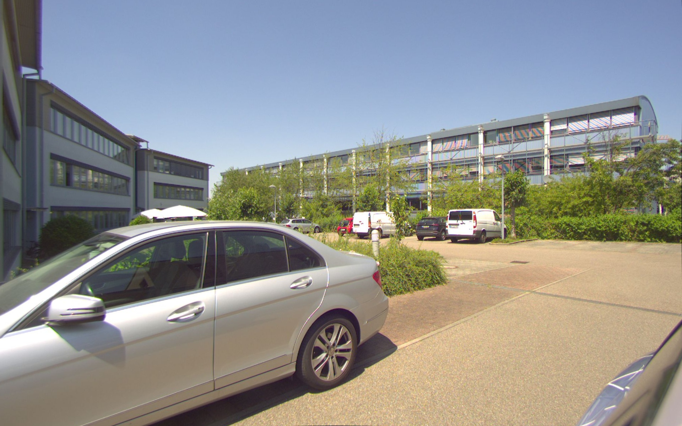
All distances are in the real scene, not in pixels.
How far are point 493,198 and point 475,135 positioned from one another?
46.9 ft

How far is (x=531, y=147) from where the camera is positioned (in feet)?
104

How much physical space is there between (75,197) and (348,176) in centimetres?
2887

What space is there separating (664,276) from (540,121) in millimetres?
27223

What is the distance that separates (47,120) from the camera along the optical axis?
70.5 feet

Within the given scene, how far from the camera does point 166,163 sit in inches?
1876

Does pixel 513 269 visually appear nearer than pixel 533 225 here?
Yes

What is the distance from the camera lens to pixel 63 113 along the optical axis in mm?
23966

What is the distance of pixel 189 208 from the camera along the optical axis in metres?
26.1

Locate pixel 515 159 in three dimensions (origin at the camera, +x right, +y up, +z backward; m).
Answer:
(17.07, 4.58, -33.62)

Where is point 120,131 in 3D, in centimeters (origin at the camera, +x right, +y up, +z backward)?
(-2030, 697, -3319)

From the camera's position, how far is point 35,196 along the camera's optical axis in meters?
20.3

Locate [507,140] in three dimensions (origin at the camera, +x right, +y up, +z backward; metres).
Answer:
(16.58, 6.42, -34.13)

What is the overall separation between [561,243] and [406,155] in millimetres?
26438

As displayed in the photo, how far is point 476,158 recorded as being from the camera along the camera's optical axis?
36335 millimetres

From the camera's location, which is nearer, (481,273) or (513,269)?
(481,273)

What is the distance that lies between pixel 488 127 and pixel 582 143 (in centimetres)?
827

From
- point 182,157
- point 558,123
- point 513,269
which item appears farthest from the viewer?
point 182,157

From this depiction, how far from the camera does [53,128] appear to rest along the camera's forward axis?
22675 mm

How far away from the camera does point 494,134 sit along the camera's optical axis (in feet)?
134

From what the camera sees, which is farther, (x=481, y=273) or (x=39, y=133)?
(x=39, y=133)

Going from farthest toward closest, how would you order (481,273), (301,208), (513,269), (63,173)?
(301,208), (63,173), (513,269), (481,273)

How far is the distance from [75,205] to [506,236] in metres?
29.0
